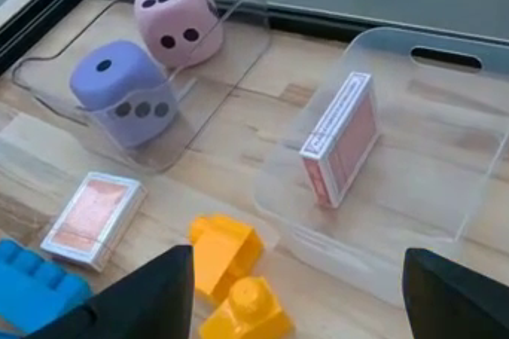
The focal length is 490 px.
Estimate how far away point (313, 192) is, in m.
0.42
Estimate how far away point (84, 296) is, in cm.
40.3
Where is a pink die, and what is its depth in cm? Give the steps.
Position in the image: (176, 18)
Edges: (141, 35), (211, 6)
Size in pixels = √((211 − 141)² + (35 − 6)²) = 76 px
Real size ≈ 8.4 cm
Depth = focal length × real size ÷ size in pixels = 490 × 8.4 ÷ 76 = 54.2 cm
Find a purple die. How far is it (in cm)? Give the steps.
Position in the image: (121, 86)
Edges: (89, 53), (163, 131)
Size in pixels = √((163 − 89)² + (131 − 53)²) = 108 px
Real size ≈ 10.7 cm
Depth = focal length × real size ÷ size in pixels = 490 × 10.7 ÷ 108 = 48.5 cm
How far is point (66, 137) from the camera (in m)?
0.57
